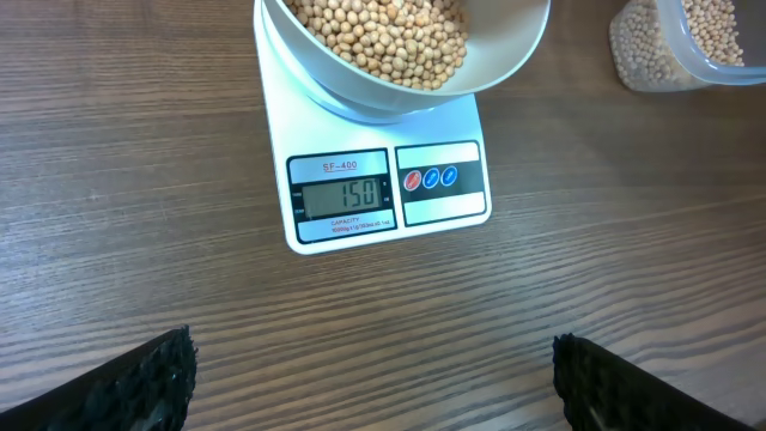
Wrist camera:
lateral delta fingertips to the scale at (389, 186)
(in mm) Roughly is fine. Number only. Use signs: + is right.
4

how far forward must the claw go to be level with the scale at (389, 186)
(in mm) Roughly is fine. Number only.
176

